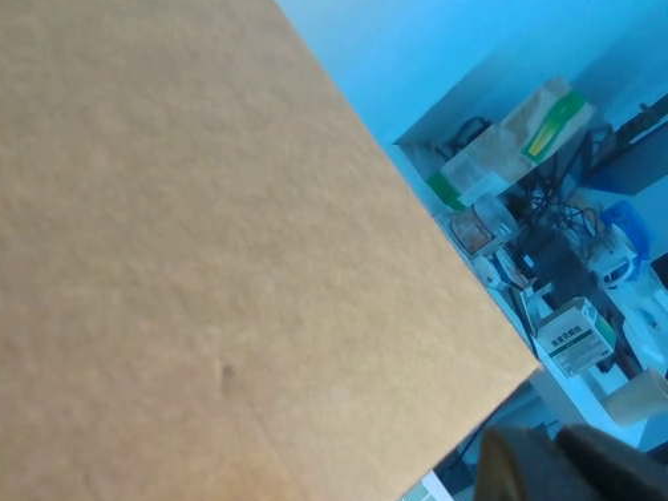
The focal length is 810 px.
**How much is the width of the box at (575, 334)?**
Probably around 0.092 metres.

